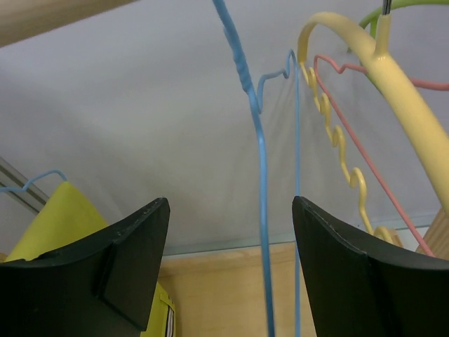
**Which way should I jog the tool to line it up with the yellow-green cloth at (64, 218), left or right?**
That's left.

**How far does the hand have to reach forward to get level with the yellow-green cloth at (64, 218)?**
Estimated 99 millimetres.

